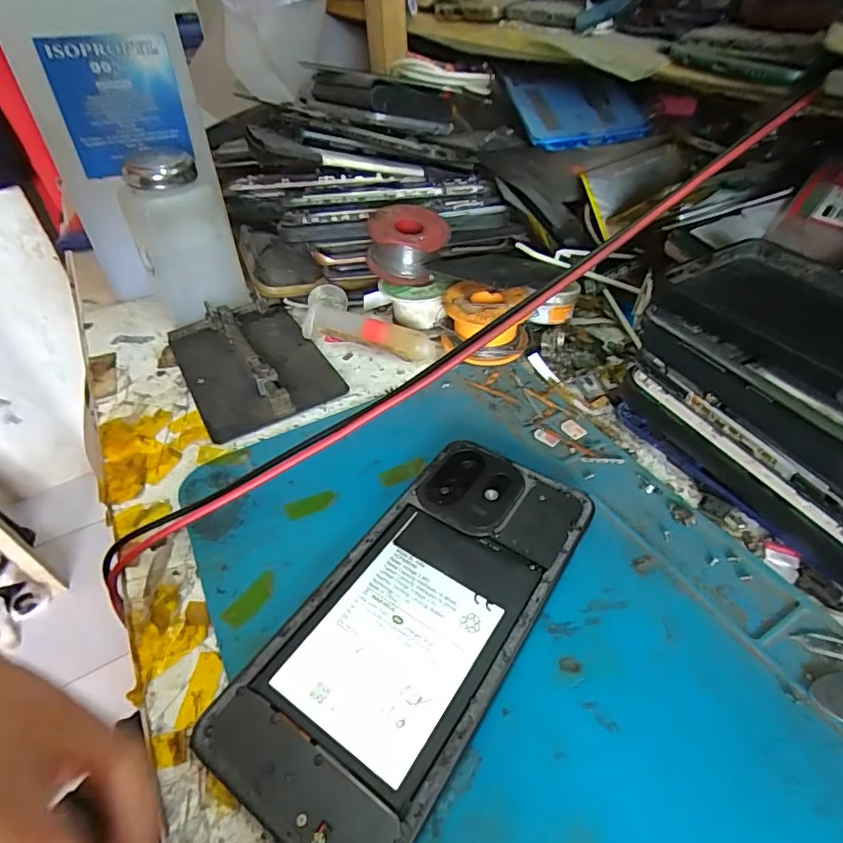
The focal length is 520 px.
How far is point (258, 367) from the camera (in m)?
0.31
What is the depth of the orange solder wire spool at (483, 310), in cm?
31.4
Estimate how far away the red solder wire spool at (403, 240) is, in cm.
33.7
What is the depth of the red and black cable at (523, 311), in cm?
21.7
